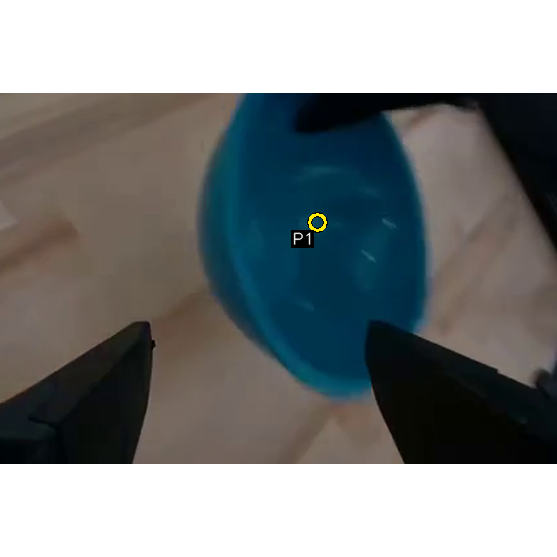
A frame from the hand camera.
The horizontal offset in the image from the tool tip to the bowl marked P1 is 3.7 centimeters to the right.
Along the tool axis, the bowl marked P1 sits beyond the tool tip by 12.7 centimeters.
